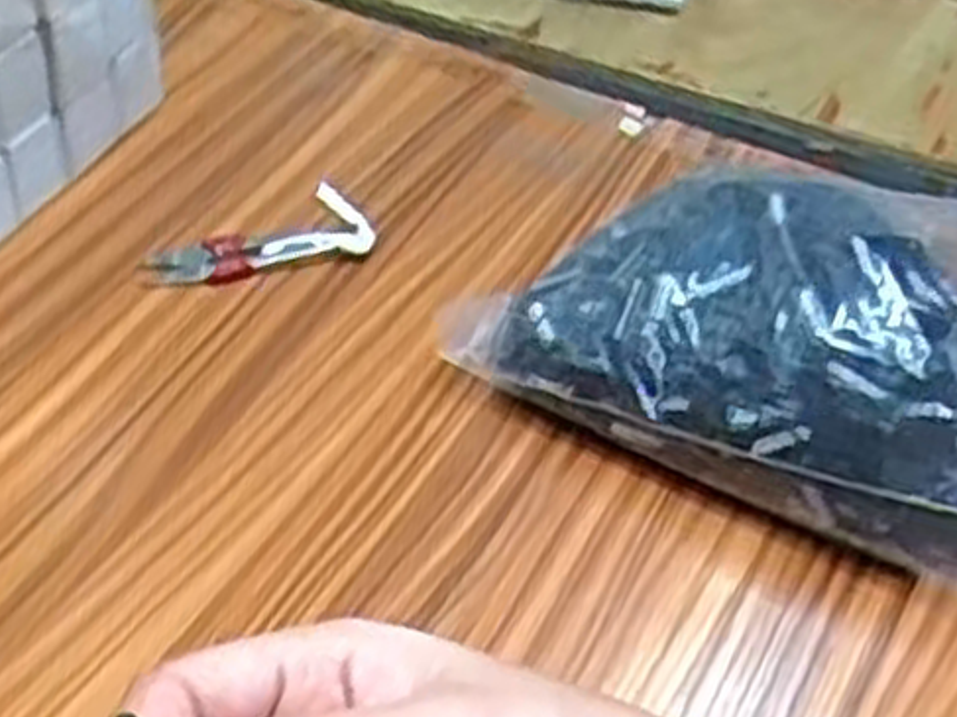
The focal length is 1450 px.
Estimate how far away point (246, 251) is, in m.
0.670
